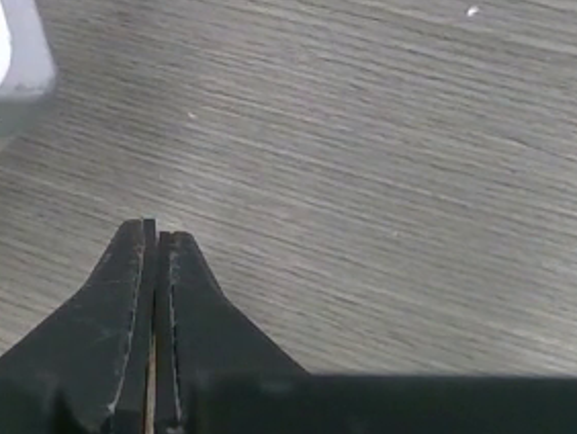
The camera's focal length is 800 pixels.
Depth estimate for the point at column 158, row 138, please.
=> Roughly 0.243 m.
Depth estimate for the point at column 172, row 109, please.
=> Roughly 0.244 m.
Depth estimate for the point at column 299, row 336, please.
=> Roughly 0.234 m.
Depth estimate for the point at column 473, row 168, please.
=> Roughly 0.242 m.
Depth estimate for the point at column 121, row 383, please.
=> Roughly 0.077 m.
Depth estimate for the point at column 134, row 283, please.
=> Roughly 0.111 m.
